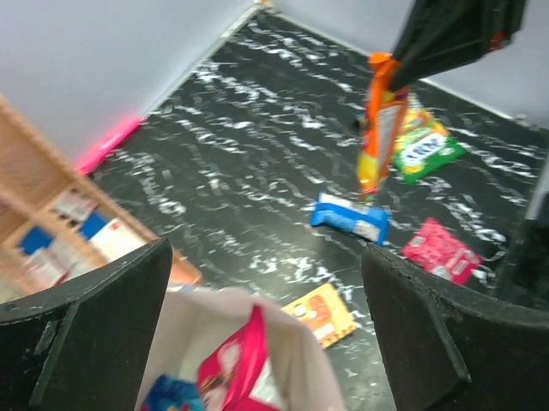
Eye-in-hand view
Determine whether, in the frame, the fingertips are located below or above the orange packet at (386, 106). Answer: Below
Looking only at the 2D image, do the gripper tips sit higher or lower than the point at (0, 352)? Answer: Higher
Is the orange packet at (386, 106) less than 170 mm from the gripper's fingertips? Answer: Nope
